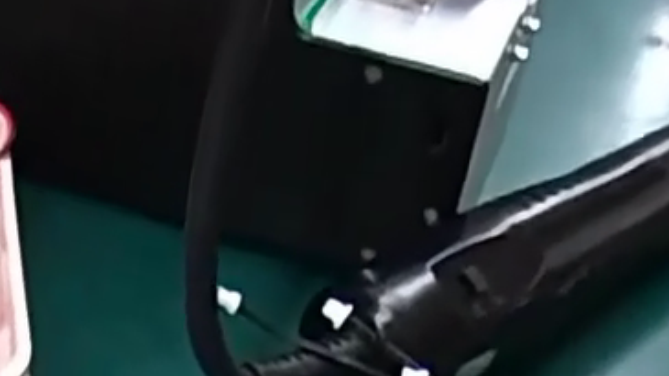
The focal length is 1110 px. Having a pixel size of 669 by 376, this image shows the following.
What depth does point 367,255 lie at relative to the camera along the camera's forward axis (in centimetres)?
33.9

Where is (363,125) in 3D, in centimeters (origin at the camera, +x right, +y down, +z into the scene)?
(0.8, -1.7, 31.8)

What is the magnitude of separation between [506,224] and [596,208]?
0.040 m

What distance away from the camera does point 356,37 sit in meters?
0.344

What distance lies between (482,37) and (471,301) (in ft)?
0.354

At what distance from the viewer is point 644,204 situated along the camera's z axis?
35.4 centimetres

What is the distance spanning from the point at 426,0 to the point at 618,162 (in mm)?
81

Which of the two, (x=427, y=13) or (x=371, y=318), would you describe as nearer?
(x=371, y=318)

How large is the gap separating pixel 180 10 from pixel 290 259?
8.3 cm

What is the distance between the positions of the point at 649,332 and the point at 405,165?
0.315 feet

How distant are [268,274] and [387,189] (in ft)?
0.160

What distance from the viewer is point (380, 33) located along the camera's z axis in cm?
34.3

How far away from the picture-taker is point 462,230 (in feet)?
1.040

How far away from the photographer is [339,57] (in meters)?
0.307

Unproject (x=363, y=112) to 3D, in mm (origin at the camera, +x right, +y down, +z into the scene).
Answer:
(8, -21, 316)

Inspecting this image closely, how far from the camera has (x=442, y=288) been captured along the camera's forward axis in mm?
275

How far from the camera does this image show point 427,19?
0.340 metres

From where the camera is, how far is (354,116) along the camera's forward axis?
317 millimetres

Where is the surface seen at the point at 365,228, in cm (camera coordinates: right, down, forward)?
(0.9, 1.2, 33.5)
